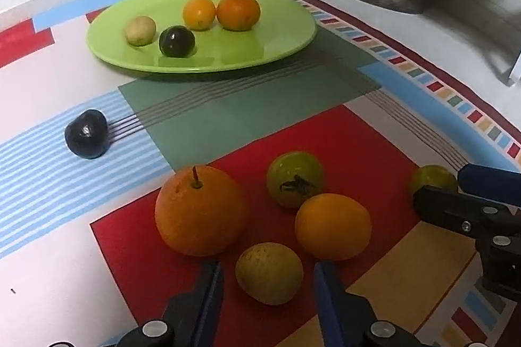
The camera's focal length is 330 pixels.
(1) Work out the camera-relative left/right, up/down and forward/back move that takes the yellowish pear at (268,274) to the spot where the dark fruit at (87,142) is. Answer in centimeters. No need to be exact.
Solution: 10cm left / 6cm up / 4cm forward
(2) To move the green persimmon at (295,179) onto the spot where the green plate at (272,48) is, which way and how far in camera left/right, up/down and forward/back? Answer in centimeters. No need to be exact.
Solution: 1cm left / 11cm up / 10cm forward
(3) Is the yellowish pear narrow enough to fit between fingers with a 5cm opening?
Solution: Yes
